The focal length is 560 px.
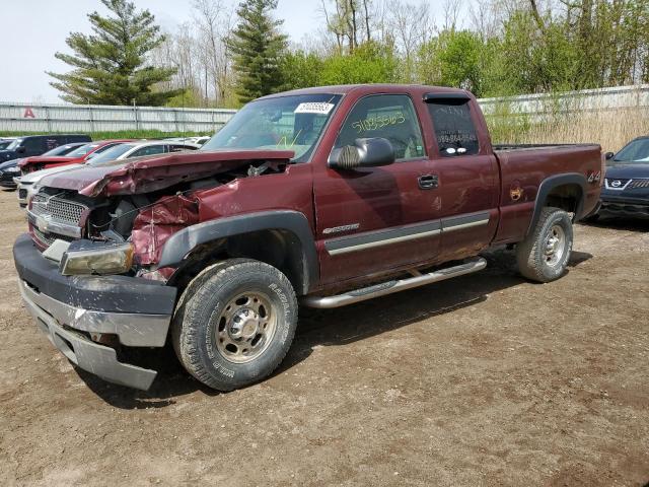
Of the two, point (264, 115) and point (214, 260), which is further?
point (264, 115)

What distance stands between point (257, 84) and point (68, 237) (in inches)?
1730

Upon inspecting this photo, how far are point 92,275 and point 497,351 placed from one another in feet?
9.34

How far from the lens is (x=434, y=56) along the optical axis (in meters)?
41.7

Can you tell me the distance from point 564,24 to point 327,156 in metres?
28.0

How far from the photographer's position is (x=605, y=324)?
185 inches

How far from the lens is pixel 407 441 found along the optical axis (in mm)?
2996

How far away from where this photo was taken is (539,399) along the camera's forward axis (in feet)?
11.3

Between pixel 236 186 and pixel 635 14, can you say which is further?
pixel 635 14

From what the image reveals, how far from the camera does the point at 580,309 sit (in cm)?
509

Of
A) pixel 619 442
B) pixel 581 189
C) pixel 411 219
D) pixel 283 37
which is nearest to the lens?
pixel 619 442

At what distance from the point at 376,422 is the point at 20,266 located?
2.56m

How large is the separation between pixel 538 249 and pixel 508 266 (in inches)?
41.6

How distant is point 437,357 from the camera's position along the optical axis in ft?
13.4

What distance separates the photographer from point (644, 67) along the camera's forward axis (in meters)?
24.5

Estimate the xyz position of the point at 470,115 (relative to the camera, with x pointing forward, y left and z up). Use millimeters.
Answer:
(5031, -1302, 1148)

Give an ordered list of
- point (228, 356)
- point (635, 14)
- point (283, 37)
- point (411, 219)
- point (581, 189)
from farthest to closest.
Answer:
point (283, 37) → point (635, 14) → point (581, 189) → point (411, 219) → point (228, 356)

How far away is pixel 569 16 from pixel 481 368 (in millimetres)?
28931

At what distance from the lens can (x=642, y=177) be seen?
8.59 m

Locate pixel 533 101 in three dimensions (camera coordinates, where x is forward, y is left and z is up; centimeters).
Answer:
(1789, -666, 450)

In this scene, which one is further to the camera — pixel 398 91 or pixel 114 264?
pixel 398 91

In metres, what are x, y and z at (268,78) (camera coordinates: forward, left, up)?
(45.81, 4.59, 13.43)

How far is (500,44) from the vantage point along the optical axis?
96.6 feet
